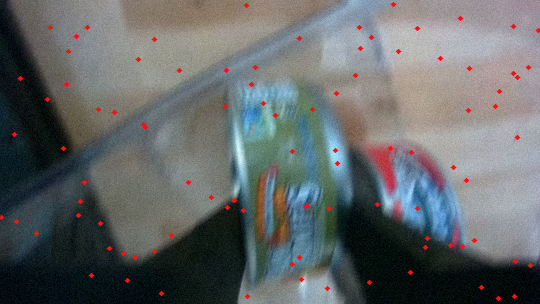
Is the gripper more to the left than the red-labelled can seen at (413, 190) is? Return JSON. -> {"value": true}
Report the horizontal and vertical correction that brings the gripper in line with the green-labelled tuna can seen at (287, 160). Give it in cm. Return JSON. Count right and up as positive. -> {"right_cm": -0.6, "up_cm": 2.6}
